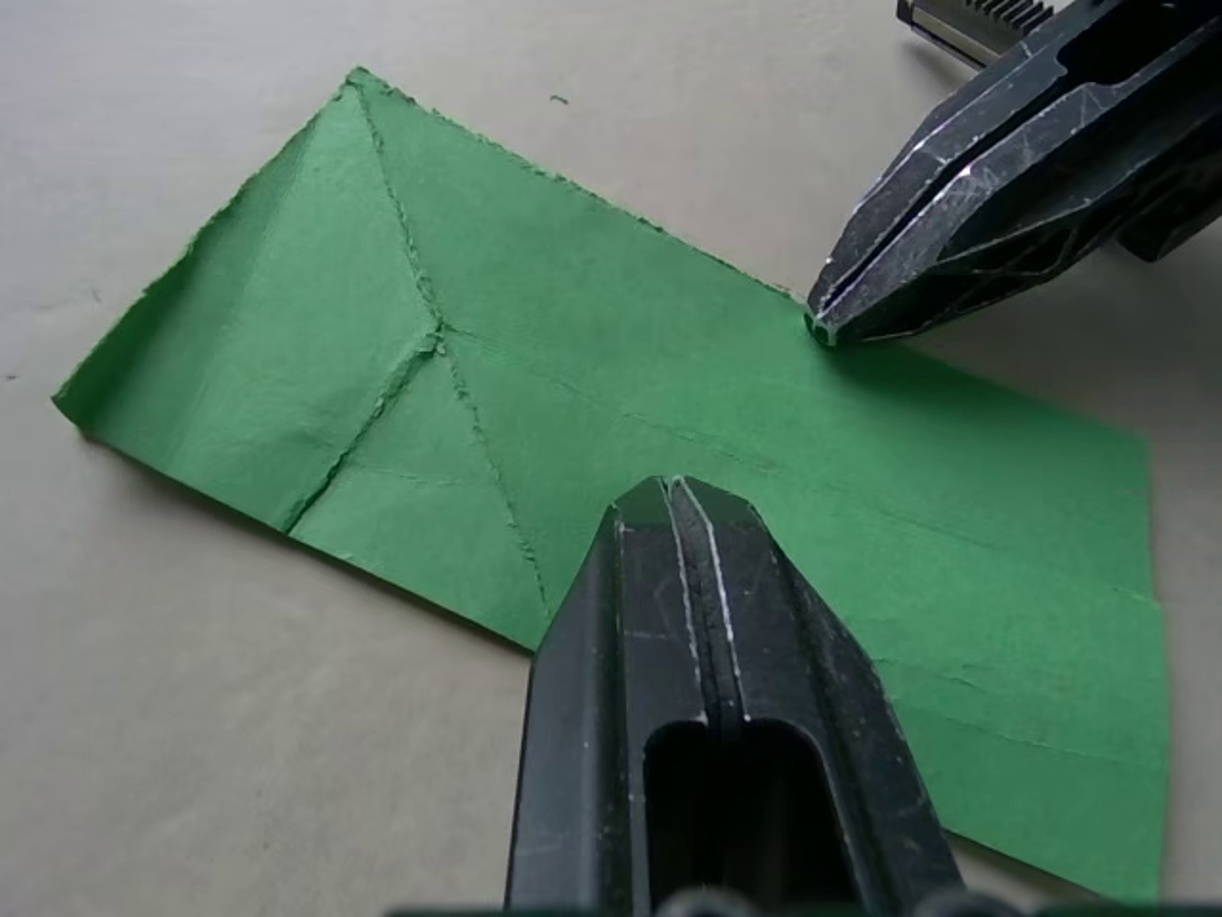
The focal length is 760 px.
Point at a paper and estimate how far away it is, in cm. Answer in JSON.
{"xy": [417, 352], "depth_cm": 10.1}
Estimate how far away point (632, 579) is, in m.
0.069
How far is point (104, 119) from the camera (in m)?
0.109
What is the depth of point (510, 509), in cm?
9.7
